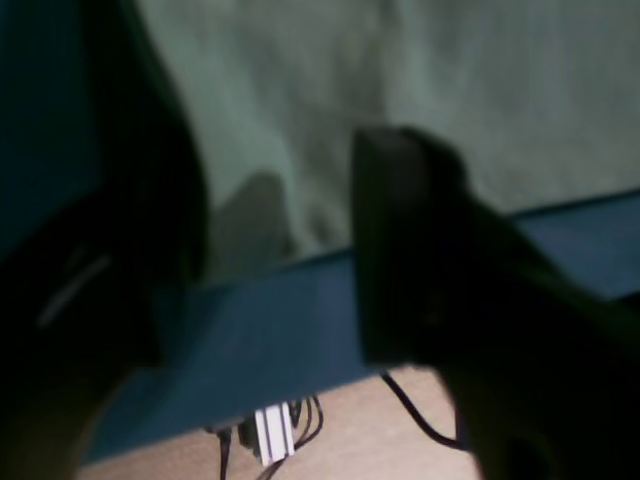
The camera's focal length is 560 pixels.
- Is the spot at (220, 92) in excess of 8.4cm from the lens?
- yes
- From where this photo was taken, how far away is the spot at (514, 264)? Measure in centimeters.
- 7.3cm
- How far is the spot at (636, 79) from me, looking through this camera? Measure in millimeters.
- 165mm
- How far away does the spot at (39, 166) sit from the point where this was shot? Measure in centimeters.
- 9.7cm
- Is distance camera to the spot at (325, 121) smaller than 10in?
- yes
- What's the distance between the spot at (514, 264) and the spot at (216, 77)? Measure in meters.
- 0.065m
